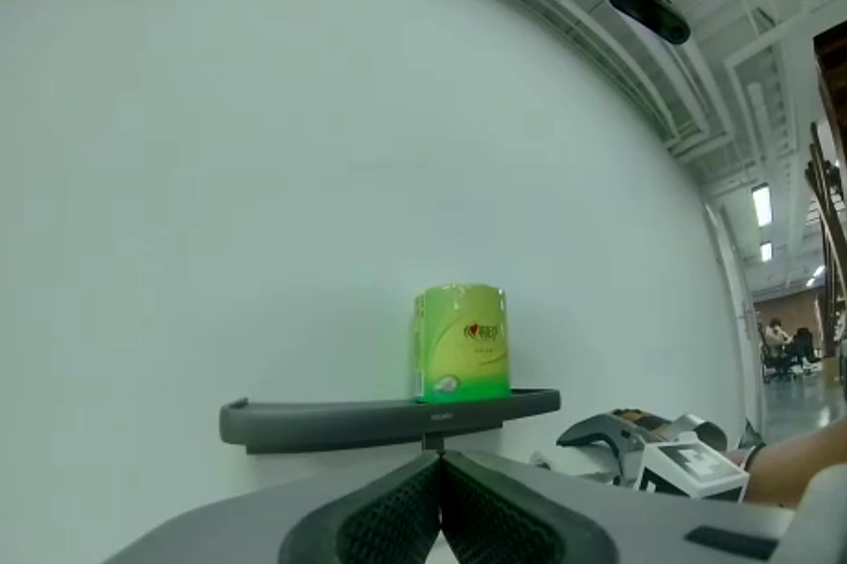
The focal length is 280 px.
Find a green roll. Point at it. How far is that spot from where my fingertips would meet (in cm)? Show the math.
Where the fingertips would meet: pixel (456, 444), depth ~ 11.0 cm
Green roll: pixel (463, 343), depth ~ 23.1 cm
Ahead = object depth - fingertip depth = 23.1 - 11.0 = 12.1 cm
Right of the fingertips ~ 1.4 cm
Down from the fingertips ~ -3.0 cm
Distance = sqrt(ahead**2 + right**2 + down**2) = sqrt(12.1**2 + 1.4**2 + (-3.0)**2) = 12.5 cm
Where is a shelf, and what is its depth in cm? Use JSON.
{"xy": [382, 421], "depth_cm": 17.0}
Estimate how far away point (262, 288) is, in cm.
23.4
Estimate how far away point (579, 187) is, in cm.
56.1
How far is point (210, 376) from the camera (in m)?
0.199
